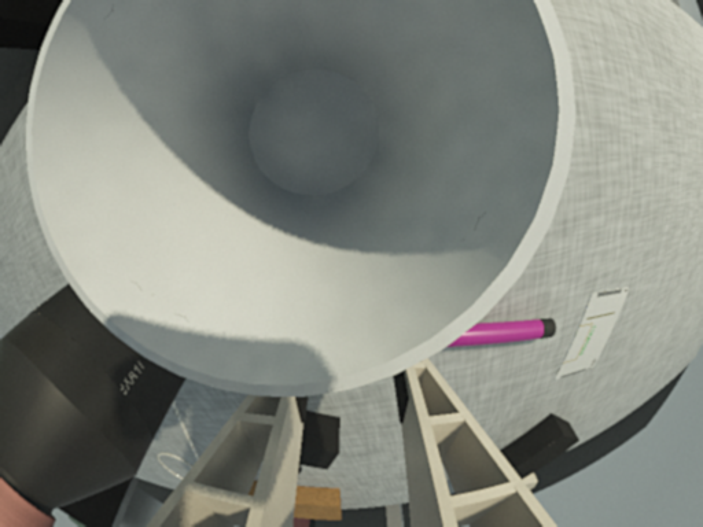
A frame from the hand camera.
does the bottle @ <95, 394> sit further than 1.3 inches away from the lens yes
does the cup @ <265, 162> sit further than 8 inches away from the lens no
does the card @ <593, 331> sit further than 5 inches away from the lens yes
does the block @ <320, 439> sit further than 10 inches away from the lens no
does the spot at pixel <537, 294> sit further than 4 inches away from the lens yes
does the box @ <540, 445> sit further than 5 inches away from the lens yes
